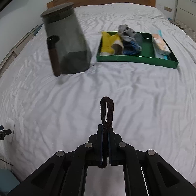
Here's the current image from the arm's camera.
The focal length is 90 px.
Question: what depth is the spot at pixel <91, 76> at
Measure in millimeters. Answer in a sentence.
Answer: Looking through the camera, the spot at pixel <91, 76> is about 255 millimetres away.

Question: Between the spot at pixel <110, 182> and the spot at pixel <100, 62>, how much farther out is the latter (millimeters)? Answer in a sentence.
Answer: The spot at pixel <100, 62> is farther from the camera than the spot at pixel <110, 182> by 180 millimetres.

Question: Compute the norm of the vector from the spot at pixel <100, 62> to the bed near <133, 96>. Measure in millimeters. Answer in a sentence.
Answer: The vector from the spot at pixel <100, 62> to the bed near <133, 96> has a length of 154 millimetres.

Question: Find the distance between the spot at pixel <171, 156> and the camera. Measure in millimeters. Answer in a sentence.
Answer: From the lens, the spot at pixel <171, 156> is about 122 millimetres away.

